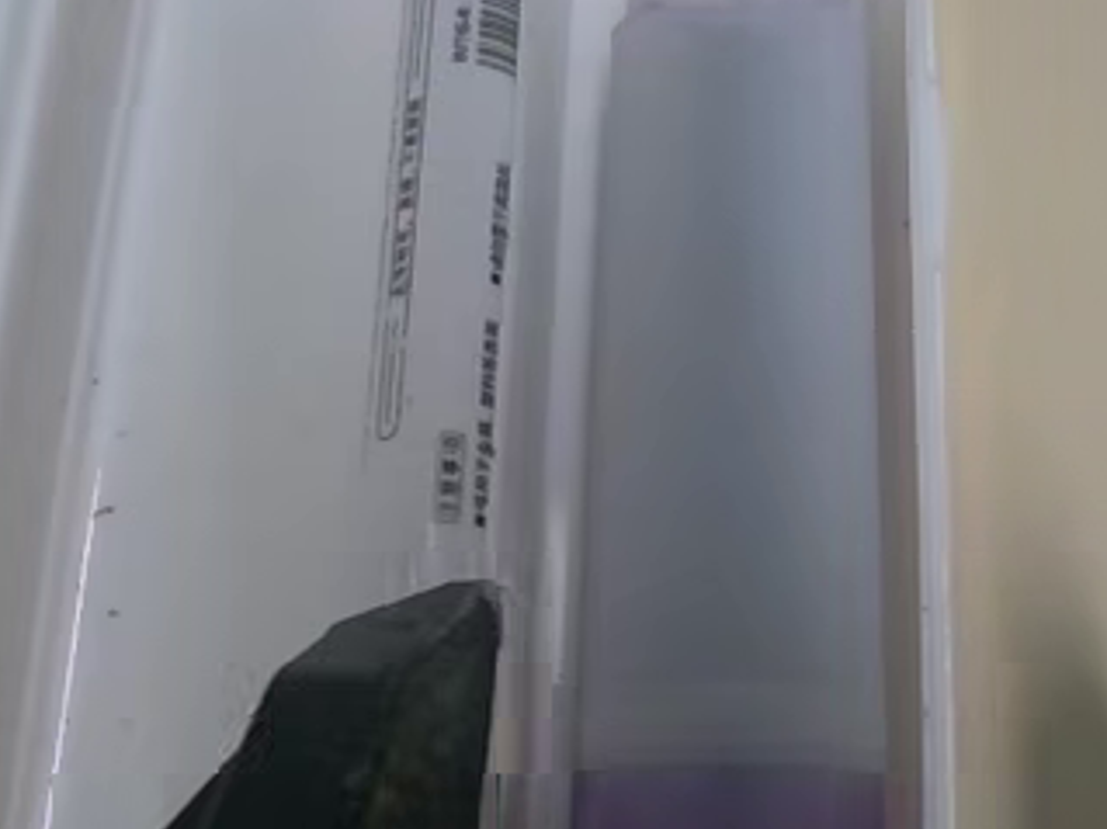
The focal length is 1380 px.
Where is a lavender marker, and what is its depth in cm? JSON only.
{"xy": [723, 806], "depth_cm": 11.5}
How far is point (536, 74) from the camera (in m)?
0.14
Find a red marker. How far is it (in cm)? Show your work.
Location: (452, 251)
Edges: (390, 168), (515, 175)
Size in the image = √((515 − 390)² + (175 − 168)²) = 125 px
Actual size ≈ 1.2 cm
Depth = focal length × actual size / size in the image = 1380 × 1.2 / 125 = 13.2 cm
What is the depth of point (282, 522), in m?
0.13
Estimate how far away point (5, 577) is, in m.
0.13
